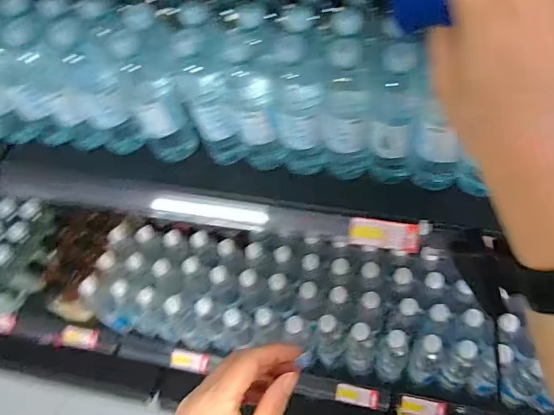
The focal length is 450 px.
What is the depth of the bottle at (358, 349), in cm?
98.2
